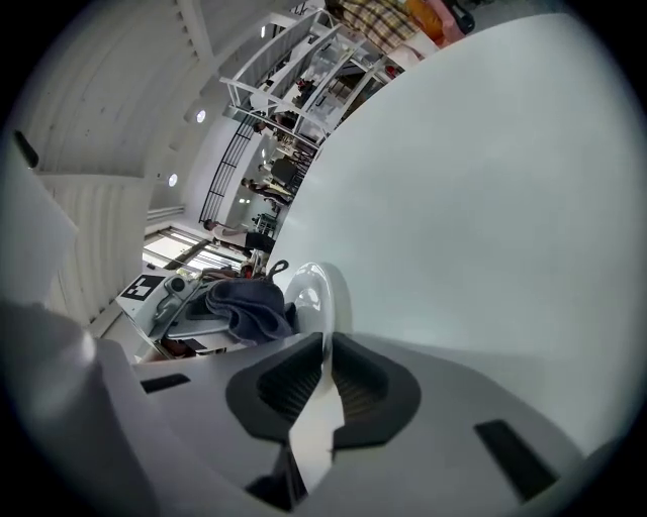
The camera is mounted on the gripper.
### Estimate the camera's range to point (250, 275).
around 277.1 centimeters

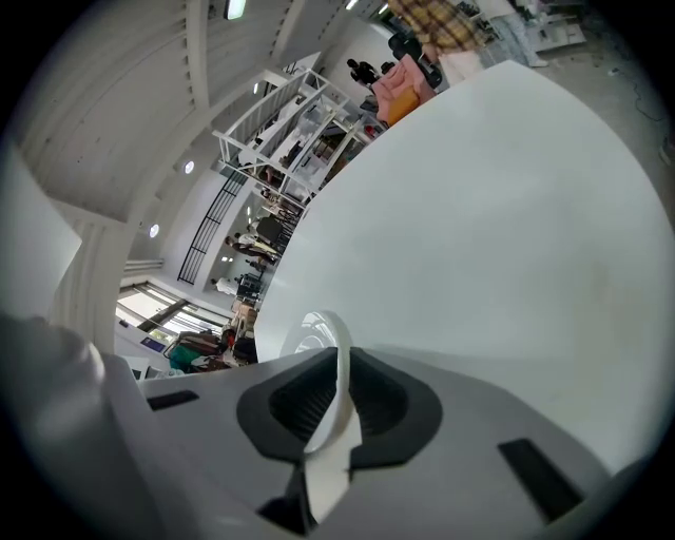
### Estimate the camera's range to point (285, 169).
around 161.5 centimeters

